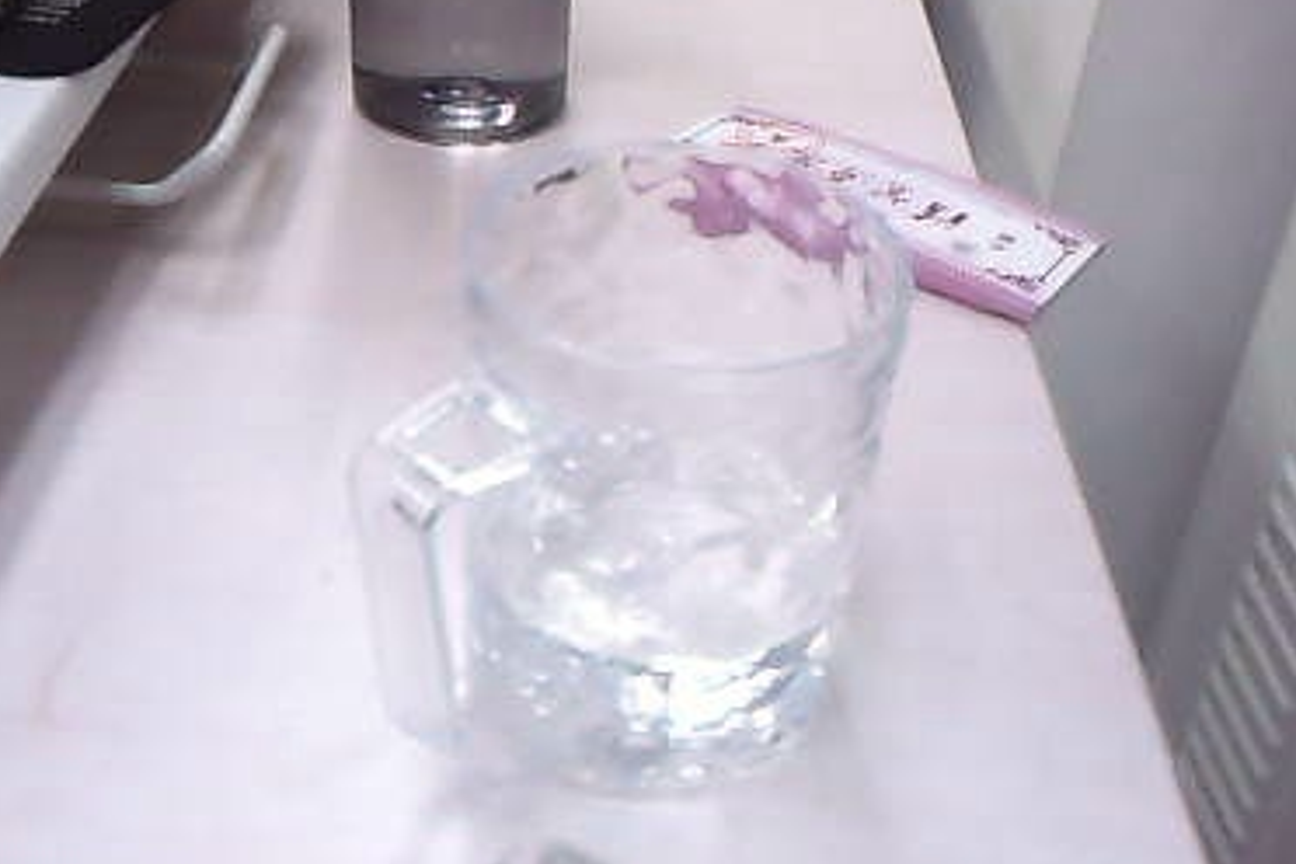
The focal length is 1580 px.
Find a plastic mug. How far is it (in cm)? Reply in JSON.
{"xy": [649, 465], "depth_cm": 25.2}
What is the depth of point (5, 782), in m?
0.285
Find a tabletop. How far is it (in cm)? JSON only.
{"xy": [155, 635], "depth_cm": 31.7}
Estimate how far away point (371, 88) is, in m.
0.510
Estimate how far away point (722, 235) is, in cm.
28.4
